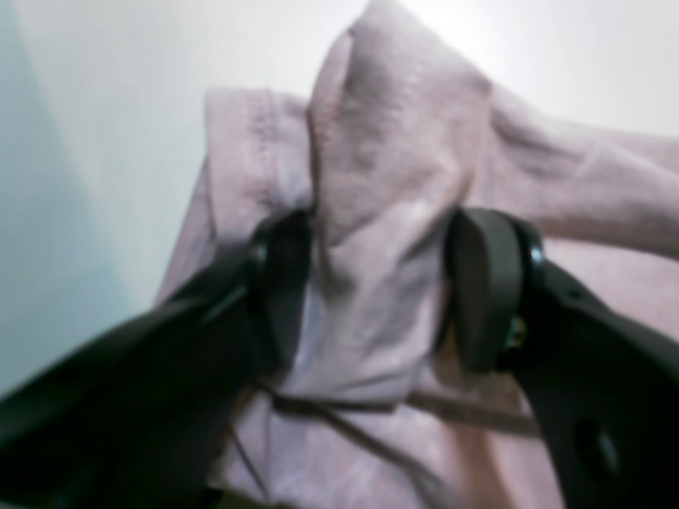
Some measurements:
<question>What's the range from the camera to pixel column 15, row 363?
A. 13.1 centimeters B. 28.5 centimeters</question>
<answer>A.</answer>
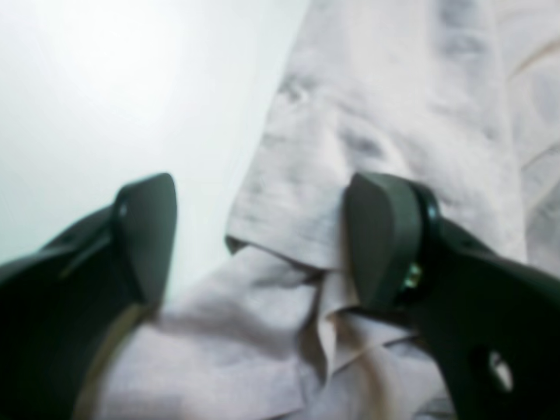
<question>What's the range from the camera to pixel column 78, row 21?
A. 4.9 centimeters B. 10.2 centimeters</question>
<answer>B.</answer>
